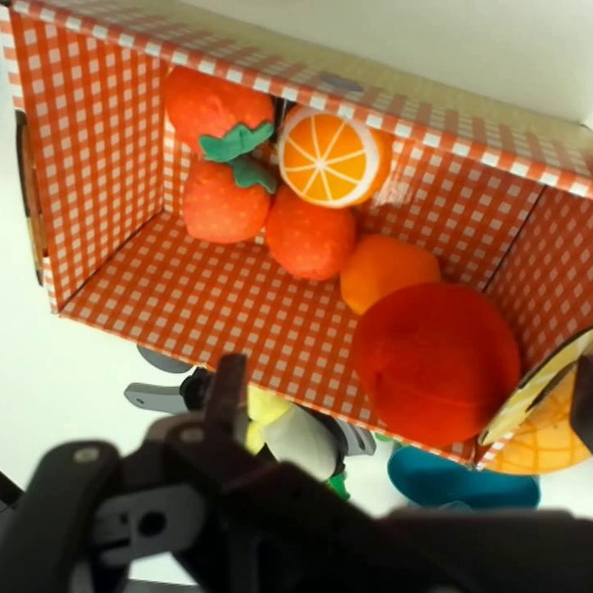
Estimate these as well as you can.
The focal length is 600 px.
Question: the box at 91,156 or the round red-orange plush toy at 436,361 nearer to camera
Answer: The round red-orange plush toy sits closer.

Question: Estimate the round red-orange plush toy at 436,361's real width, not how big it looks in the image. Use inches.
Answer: That'd be about 2.9 in.

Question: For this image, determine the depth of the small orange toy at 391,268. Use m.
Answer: 0.332 m, roughly.

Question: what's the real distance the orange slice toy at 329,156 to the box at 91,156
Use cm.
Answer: Estimated: 12.4 cm.

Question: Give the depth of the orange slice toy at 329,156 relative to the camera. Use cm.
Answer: Somewhere near 29.2 cm.

